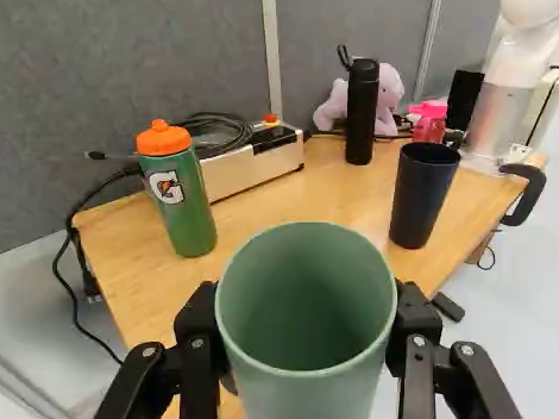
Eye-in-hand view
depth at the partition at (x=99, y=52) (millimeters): 570
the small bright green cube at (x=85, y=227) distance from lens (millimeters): not in the image
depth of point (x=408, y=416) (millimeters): 88
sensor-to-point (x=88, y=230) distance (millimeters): 576
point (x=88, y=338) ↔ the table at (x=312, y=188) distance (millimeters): 725
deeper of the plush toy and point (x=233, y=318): plush toy
